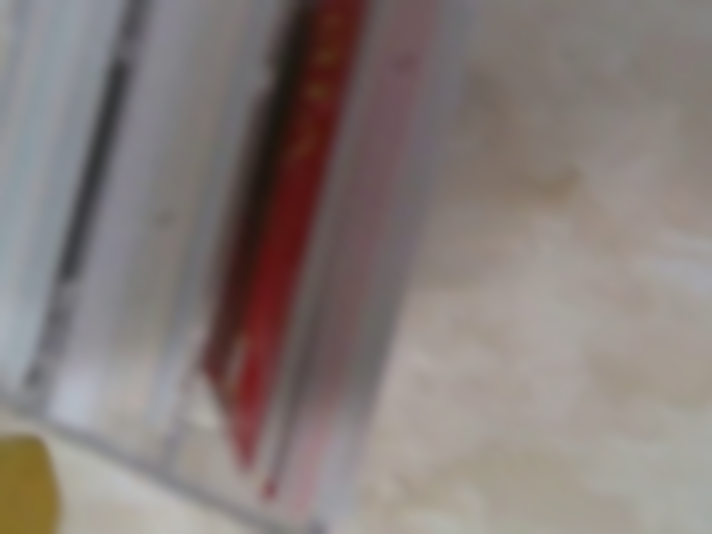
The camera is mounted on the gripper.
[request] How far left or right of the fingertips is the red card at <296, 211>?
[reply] 1.8 cm to the left
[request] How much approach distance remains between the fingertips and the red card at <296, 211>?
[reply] 4.6 cm
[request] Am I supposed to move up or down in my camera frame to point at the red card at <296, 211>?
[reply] Up
